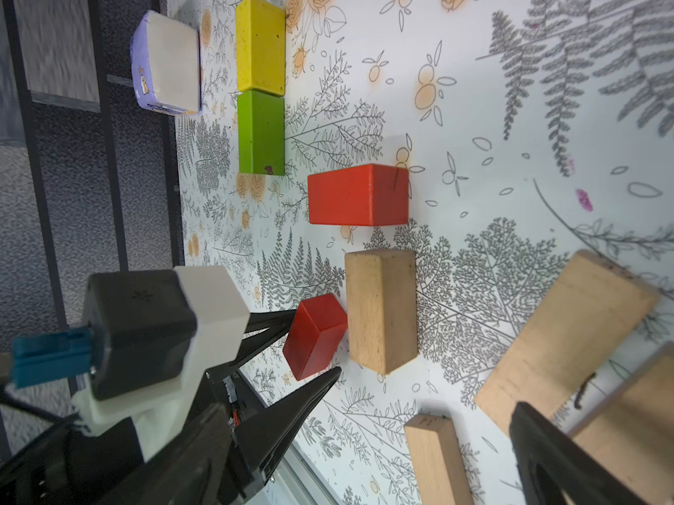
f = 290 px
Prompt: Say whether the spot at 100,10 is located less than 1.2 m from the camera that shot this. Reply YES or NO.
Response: YES

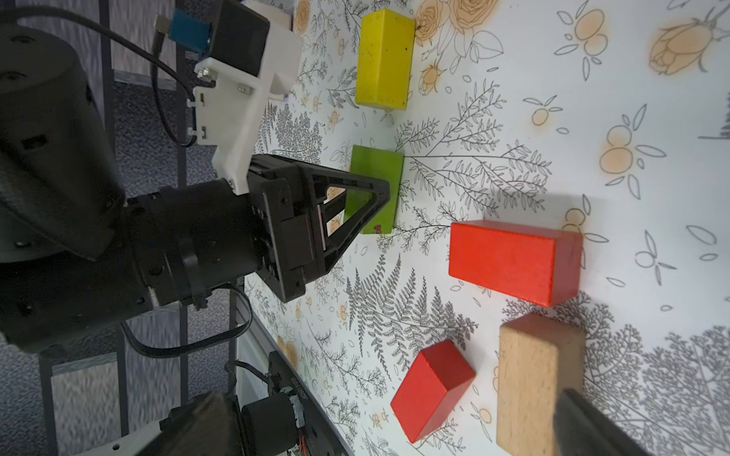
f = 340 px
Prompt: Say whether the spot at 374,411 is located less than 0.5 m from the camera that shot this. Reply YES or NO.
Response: YES

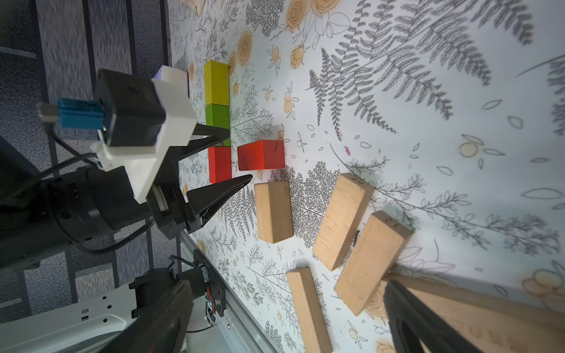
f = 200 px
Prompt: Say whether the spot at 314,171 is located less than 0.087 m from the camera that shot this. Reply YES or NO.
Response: NO

